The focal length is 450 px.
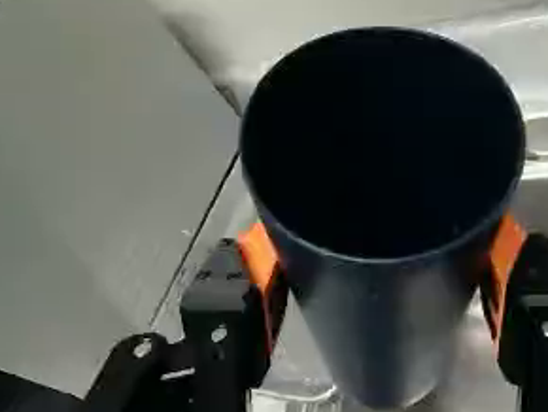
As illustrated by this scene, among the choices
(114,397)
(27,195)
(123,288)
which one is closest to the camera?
(114,397)

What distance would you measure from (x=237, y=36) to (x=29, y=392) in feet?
1.376

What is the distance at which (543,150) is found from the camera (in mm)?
404

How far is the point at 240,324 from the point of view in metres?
0.135

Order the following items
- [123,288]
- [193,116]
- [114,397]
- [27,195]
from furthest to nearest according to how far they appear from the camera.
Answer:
[193,116] → [123,288] → [27,195] → [114,397]

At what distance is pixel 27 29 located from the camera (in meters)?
0.417

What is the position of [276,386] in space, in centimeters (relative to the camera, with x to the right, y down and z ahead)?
(0.6, 15.1, 42.1)

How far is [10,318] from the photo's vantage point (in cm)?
41.4

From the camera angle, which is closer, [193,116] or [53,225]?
[53,225]

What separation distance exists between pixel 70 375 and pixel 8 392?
0.047 meters

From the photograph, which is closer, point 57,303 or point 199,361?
point 199,361

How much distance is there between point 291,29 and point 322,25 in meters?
0.042

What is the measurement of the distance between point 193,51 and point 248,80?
0.092m

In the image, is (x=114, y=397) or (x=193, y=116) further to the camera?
(x=193, y=116)

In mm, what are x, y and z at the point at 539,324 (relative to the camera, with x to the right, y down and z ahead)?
(71, 33, 115)

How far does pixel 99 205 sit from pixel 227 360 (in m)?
0.376

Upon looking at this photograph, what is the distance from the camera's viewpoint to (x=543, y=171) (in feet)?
1.308

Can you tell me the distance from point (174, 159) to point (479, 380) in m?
0.430

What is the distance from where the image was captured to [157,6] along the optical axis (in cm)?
59.5

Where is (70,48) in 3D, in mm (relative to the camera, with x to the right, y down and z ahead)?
(-181, -146, 446)

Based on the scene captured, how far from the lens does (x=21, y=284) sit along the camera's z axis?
0.421 m

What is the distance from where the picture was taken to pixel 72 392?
1.489 feet

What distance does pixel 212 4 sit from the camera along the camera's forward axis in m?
0.561
